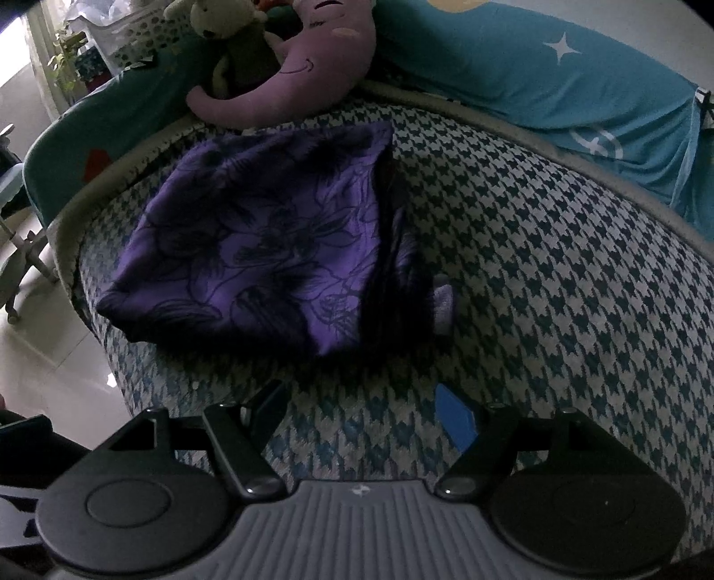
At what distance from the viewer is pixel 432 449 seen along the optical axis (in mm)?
192

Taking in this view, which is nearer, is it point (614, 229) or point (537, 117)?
point (614, 229)

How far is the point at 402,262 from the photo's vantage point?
22.9 cm

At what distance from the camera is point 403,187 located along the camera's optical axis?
0.271 metres

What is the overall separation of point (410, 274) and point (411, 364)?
6.1 centimetres

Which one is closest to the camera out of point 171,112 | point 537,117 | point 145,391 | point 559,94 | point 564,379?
point 564,379

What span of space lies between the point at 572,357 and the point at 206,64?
2.127ft

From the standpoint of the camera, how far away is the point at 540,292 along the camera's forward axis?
0.236 m

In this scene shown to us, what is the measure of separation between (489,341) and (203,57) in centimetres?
60.1

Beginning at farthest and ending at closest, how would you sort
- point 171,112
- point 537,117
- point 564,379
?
1. point 171,112
2. point 537,117
3. point 564,379

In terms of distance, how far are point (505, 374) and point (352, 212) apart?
0.170 metres

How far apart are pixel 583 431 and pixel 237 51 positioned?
24.74 inches

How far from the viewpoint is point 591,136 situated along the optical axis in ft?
0.940

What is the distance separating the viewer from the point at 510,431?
76mm

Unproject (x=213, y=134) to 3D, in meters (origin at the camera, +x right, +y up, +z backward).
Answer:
(-0.219, 0.264, -0.418)

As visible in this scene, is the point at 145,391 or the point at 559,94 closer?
the point at 145,391

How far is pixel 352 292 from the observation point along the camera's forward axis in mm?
204

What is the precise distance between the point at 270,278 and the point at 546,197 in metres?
0.272

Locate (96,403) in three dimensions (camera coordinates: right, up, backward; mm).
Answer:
(-677, -242, -636)

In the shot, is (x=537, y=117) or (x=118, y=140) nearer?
(x=537, y=117)

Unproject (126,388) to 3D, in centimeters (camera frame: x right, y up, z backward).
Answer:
(-21.8, -7.4, -25.0)

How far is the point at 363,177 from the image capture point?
0.848 feet

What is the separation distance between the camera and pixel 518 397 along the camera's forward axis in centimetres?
20.1
